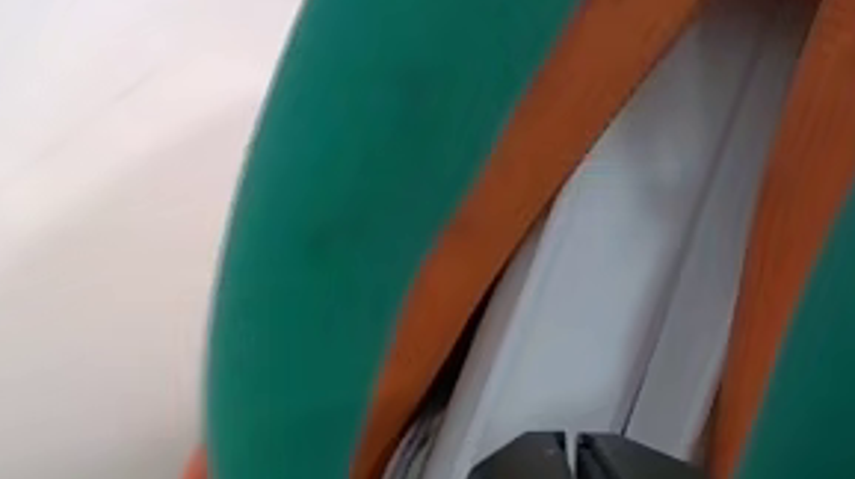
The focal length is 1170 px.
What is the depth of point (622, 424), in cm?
10.6
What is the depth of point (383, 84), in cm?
9.2
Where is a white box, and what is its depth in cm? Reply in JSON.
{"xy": [628, 273], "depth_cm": 10.3}
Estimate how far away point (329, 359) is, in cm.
10.3
